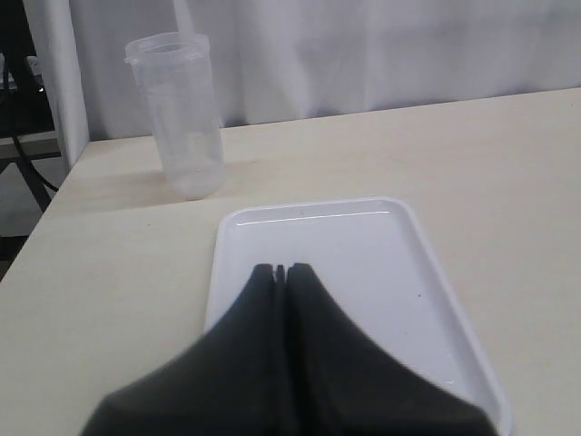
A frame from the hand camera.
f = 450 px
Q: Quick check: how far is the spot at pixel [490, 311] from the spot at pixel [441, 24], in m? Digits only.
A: 0.447
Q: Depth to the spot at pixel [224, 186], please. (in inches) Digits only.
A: 20.9
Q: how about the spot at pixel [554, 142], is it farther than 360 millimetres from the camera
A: Yes.
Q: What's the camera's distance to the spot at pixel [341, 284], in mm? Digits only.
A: 376
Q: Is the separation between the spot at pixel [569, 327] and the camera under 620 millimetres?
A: Yes.
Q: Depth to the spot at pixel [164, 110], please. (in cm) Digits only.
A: 45.2
